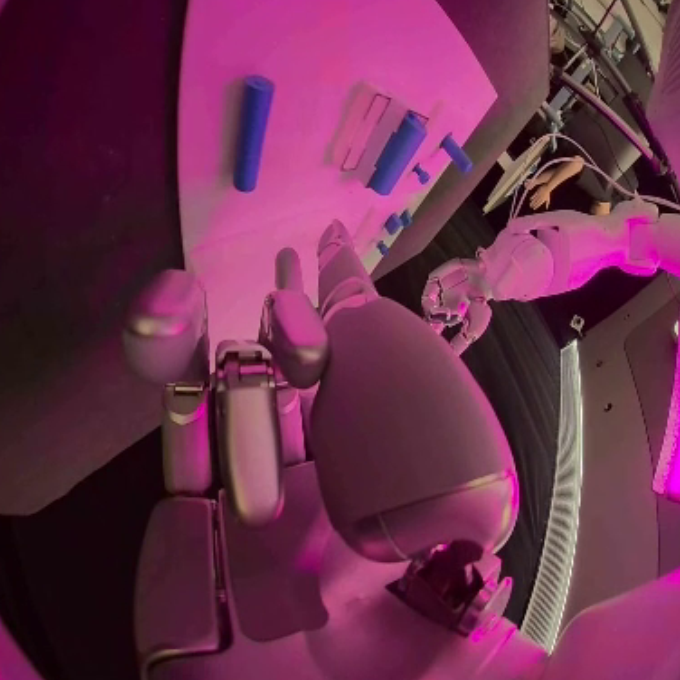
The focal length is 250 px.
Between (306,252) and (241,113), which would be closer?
(241,113)

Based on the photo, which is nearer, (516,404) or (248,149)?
(248,149)

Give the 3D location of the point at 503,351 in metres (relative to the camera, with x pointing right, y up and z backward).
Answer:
(1.134, -0.084, -1.473)

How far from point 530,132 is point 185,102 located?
174.4cm

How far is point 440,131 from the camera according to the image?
0.747ft

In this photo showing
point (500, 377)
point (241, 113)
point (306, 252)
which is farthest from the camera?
point (500, 377)

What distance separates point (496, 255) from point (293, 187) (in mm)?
343

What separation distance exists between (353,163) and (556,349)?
10.486 feet

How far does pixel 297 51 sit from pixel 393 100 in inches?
3.10

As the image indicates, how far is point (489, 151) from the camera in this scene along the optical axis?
1.369 ft

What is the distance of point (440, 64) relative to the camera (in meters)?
0.141

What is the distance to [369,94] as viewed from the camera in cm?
12.4

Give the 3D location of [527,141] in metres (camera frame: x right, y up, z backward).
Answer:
(1.159, 0.950, -1.027)

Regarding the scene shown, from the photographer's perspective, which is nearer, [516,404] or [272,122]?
[272,122]

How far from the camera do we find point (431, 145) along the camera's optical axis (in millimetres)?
240

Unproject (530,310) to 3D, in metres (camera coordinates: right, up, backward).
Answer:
(1.893, 0.202, -1.975)

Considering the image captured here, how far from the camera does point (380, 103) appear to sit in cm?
13.2

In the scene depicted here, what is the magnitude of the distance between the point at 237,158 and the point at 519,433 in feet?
6.145

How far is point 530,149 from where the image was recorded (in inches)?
39.16

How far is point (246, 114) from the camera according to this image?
0.087m

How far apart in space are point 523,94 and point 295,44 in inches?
19.39

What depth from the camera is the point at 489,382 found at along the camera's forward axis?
1.293m

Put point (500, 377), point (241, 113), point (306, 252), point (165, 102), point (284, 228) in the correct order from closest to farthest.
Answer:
point (165, 102) → point (241, 113) → point (284, 228) → point (306, 252) → point (500, 377)
